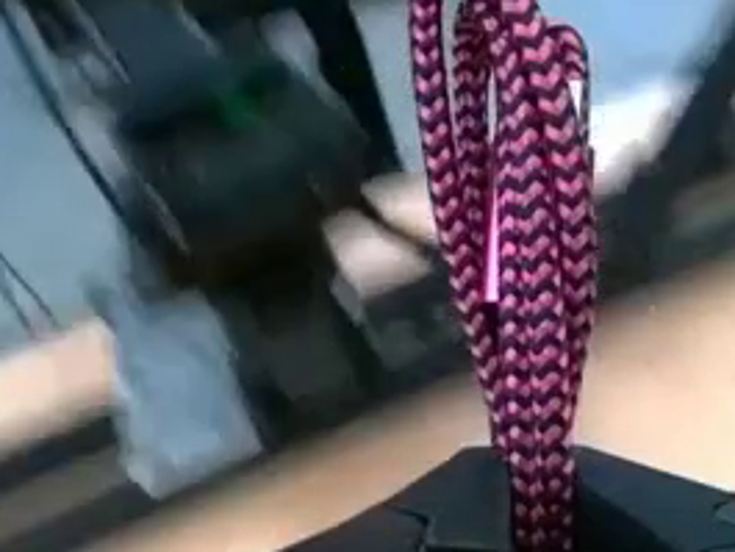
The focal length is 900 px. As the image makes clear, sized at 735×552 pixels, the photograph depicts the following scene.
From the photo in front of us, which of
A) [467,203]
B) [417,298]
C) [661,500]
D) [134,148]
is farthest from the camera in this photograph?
[417,298]

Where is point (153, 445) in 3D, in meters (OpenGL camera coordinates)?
(-0.084, -0.068, -0.361)

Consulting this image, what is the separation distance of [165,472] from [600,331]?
18.8 cm

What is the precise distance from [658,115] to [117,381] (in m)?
0.323

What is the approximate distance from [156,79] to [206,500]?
165 mm

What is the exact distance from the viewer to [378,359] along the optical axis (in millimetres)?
381

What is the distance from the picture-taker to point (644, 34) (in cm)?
234.3

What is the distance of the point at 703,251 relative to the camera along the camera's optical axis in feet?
1.280

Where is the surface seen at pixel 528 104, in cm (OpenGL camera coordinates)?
(1.7, 1.8, -9.4)

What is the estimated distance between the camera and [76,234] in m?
2.255

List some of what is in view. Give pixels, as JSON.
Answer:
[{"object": "red-and-black cable", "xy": [508, 317]}]

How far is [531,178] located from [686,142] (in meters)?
0.300

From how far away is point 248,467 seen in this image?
1.187ft

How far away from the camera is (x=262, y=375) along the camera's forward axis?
37.1cm

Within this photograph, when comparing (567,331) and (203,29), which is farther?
(203,29)

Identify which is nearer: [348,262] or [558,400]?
[558,400]

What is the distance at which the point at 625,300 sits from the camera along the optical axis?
1.271 ft

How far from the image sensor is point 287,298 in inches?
13.80
